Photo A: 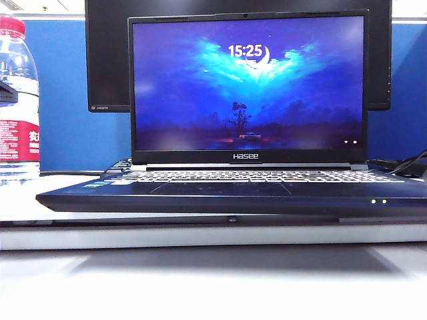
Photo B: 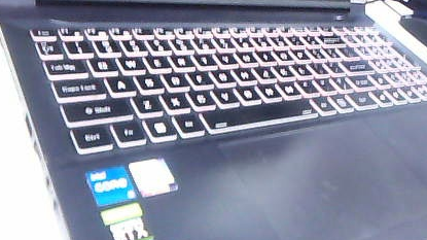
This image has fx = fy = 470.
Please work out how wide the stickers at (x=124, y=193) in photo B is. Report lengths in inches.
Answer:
0.7
